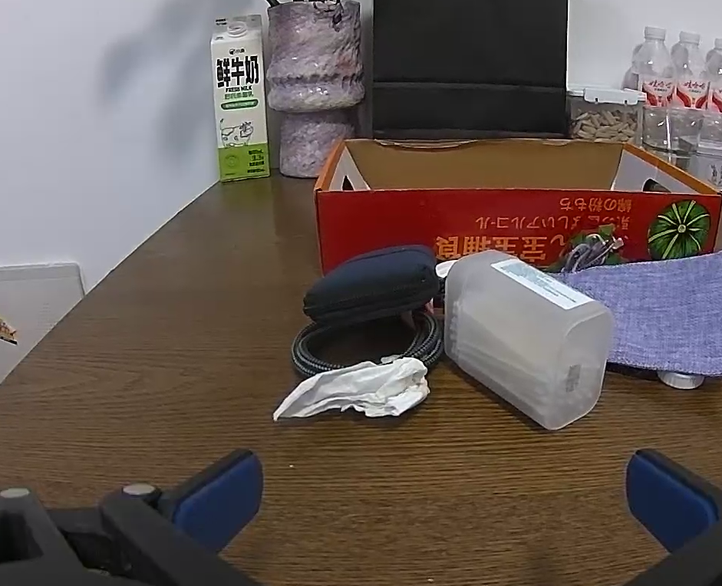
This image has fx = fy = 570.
I'd like to know which is nearer the camera: the purple cloth bag located at (670, 311) or the black paper bag located at (470, 38). Use a full sentence.
Answer:
Weighing the purple cloth bag located at (670, 311) against the black paper bag located at (470, 38) for camera distance, the nearer is the purple cloth bag.
Could you work out the distance between the open red cardboard box located at (512, 230) and the spot at pixel (551, 127)? Use a full sentence.
Answer:
From the open red cardboard box located at (512, 230) to the spot at pixel (551, 127) it is 36.3 cm.
Between the black pouch located at (370, 284) and the milk carton located at (240, 100), which is at greater depth? Use a full sentence.
Answer:
Of the black pouch located at (370, 284) and the milk carton located at (240, 100), the more remote from the camera is the milk carton.
Does the frosted plastic container located at (528, 337) lie farther from the camera than the open red cardboard box located at (512, 230)? True or false?
Answer:
false
Please report the distance between the lens and the spot at pixel (551, 127). Use a full sentence.
Answer:
The distance between the camera and the spot at pixel (551, 127) comes out to 70.5 cm.
what is distance between the spot at pixel (601, 156) and the crumpled tissue located at (359, 389)
Use a full sentence.
Answer:
As the crow flies, the spot at pixel (601, 156) to the crumpled tissue located at (359, 389) is 47.7 cm.
